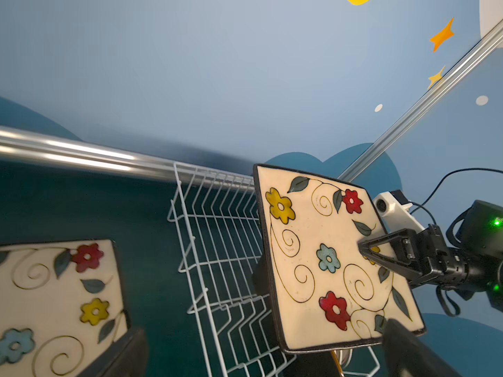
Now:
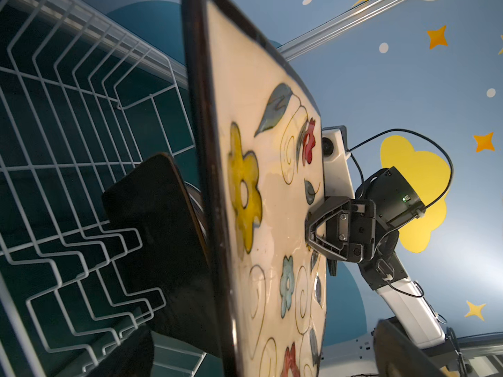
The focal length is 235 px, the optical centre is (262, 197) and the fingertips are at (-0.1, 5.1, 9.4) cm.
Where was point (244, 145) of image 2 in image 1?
[281, 194]
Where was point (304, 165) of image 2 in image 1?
[351, 213]
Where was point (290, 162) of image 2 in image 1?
[326, 206]
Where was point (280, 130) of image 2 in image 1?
[308, 192]
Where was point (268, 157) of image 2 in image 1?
[300, 201]
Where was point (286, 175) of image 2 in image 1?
[321, 211]
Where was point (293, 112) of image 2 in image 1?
[316, 185]
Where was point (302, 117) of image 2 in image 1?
[331, 188]
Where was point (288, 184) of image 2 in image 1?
[325, 215]
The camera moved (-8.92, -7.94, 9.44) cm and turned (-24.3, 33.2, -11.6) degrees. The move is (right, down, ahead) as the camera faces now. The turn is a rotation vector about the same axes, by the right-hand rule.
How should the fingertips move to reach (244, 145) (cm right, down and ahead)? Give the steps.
Match in image 1: (281, 194)
Lens distortion: small
Without the rotation = (281, 194) rotated by (24.3, -33.2, 11.6) degrees = (139, 65)
Disparity in x = 139 - 244 = -105 px
Pixels from centre = 139 - 262 = -123 px
Depth = (focal length * move right - pixels from centre * move ahead) / disparity = (235 * (-8.92) - (-123) * 9.44) / (-105) = (-2096.2 - (-1161.12)) / (-105) = -935.08 / (-105) = 8.9 cm
Right of the camera = (x - centre x) * depth / focal length = (244 - 262) * 8.9 / 235 = -0.7 cm
Down from the camera = (y - centre y) * depth / focal length = (145 - 197) * 8.9 / 235 = -2.0 cm
Offset = (right, down, depth) - fingertips = (-0.7, -2.0, 8.9) - (-0.1, 5.1, 9.4) = (-0.6, -7.1, -0.5) cm
Between the fingers? no
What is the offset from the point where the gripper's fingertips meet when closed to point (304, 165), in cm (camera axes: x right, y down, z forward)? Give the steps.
Match in image 1: (351, 213)
Lens distortion: small
Without the rotation = (351, 213) rotated by (24.3, -33.2, 11.6) degrees = (216, 113)
Disparity in x = 216 - 304 = -88 px
Pixels from centre = 216 - 262 = -46 px
Depth = (focal length * move right - pixels from centre * move ahead) / disparity = (235 * (-8.92) - (-46) * 9.44) / (-88) = (-2096.2 - (-434.24)) / (-88) = -1661.96 / (-88) = 18.9 cm
Right of the camera: about 3.4 cm
Down from the camera: about -2.4 cm
Offset = (right, down, depth) - fingertips = (3.4, -2.4, 18.9) - (-0.1, 5.1, 9.4) = (3.5, -7.5, 9.5) cm
Between the fingers? no
